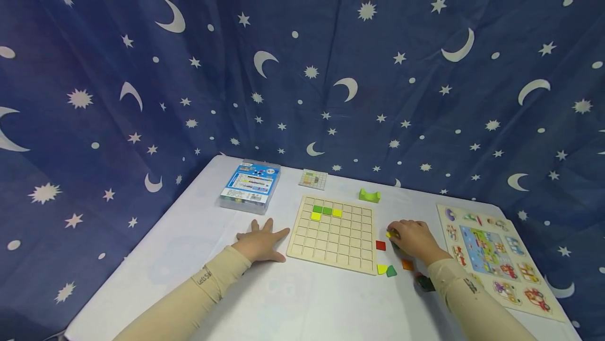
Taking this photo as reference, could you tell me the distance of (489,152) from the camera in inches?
25.76

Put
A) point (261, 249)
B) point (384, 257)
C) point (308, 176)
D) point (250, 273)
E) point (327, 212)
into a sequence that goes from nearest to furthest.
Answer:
point (261, 249), point (250, 273), point (384, 257), point (327, 212), point (308, 176)

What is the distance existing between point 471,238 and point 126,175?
88.9 centimetres

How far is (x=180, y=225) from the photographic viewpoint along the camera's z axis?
1.936 feet

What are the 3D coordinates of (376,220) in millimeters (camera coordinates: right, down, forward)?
(216, 161, 661)

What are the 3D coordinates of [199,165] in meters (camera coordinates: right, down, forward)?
(-0.347, -0.020, 0.765)

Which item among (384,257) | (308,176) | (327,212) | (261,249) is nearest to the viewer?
(261,249)

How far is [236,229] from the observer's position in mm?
593

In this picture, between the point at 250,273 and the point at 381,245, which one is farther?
the point at 381,245

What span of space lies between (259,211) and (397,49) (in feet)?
1.798

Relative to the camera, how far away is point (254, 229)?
56.5cm

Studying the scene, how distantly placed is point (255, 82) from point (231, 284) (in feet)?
1.679

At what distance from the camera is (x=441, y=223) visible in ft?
2.214

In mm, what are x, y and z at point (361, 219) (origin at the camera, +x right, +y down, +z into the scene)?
(174, 156, 659)

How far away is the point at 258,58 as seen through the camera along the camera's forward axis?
1.750ft

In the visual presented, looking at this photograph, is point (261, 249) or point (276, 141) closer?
point (261, 249)

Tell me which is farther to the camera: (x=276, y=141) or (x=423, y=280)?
(x=276, y=141)

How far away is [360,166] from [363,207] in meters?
0.158

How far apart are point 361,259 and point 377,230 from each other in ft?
0.368

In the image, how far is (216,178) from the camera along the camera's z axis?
0.747 metres

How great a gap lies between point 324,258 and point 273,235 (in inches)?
5.78

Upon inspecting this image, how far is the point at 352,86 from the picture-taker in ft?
1.829

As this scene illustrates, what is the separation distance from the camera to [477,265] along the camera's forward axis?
580 millimetres
